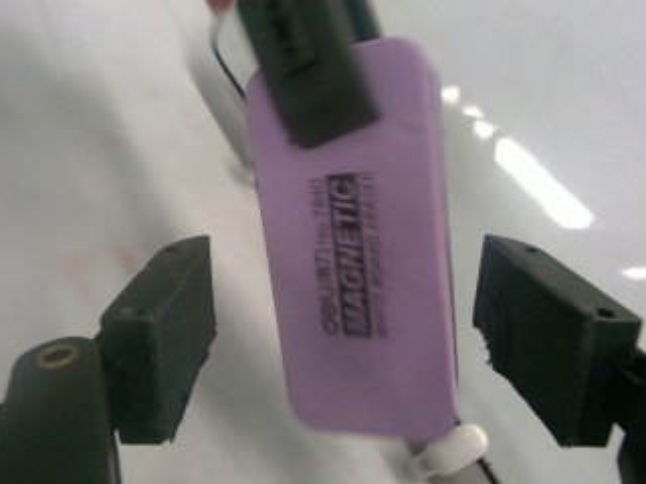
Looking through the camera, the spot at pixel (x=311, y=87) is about 10 cm away.
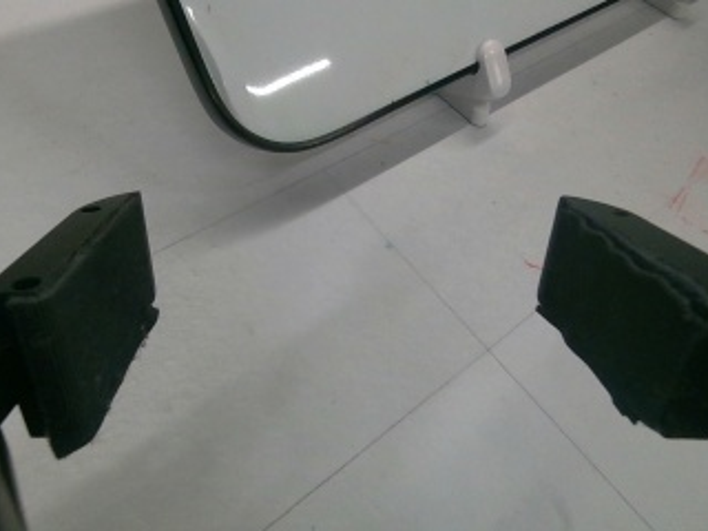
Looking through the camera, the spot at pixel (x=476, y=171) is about 21 cm away.
